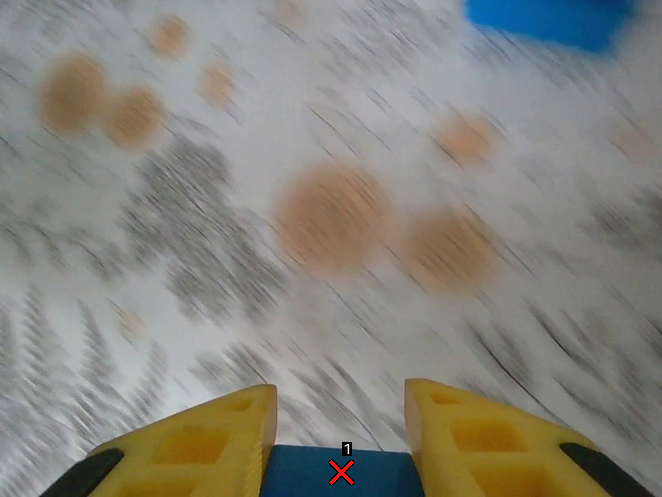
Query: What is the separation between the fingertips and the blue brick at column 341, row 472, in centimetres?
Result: 1.8 cm
